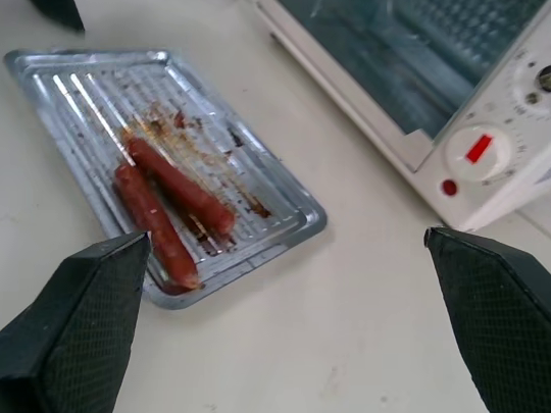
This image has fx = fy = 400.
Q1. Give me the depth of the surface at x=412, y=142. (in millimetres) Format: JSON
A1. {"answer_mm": 341}

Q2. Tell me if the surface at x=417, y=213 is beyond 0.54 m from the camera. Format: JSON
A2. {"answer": false}

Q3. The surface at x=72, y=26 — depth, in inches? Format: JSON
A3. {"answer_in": 14.0}

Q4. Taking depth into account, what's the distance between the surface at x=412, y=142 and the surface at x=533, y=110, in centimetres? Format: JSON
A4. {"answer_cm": 9.2}

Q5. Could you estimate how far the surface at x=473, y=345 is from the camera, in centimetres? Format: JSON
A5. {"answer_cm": 8.1}

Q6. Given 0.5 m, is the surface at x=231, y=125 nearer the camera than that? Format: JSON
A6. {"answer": true}

